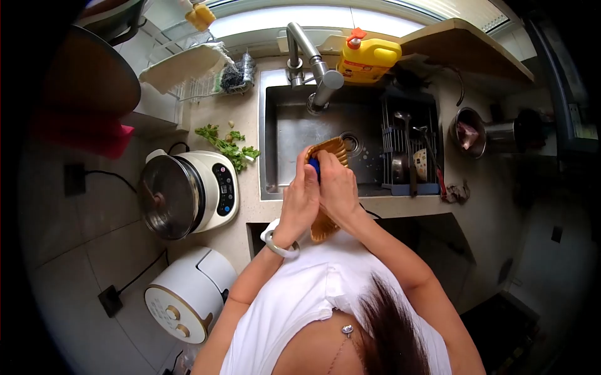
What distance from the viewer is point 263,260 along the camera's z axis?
32.6cm

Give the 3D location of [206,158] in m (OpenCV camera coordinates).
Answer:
(-0.323, -0.119, 0.522)

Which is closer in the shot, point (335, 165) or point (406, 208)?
point (335, 165)

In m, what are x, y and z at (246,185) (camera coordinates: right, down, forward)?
(-0.206, -0.039, 0.592)

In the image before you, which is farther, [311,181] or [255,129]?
[255,129]

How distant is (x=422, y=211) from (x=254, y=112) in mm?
699

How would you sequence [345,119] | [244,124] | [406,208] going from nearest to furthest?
[244,124] < [406,208] < [345,119]

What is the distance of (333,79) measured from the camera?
0.670 ft

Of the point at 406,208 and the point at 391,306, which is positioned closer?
the point at 391,306

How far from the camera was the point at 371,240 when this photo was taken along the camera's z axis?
0.31 meters

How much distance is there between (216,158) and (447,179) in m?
0.83

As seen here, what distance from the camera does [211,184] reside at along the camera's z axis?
0.52 metres

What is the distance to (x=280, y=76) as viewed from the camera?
54.4cm

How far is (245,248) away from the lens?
2.047 ft

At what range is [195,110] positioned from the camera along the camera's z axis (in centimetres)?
54.4

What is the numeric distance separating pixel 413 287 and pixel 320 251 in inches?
7.84

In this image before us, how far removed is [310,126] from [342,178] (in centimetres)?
54.4

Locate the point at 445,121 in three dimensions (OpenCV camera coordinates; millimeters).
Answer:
(528, -298, 576)

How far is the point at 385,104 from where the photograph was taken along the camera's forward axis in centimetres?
60.0

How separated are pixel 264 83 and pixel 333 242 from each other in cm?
53.1

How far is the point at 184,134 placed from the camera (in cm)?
52.8

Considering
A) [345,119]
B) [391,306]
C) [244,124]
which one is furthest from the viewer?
[345,119]

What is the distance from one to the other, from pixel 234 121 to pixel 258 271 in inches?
18.69
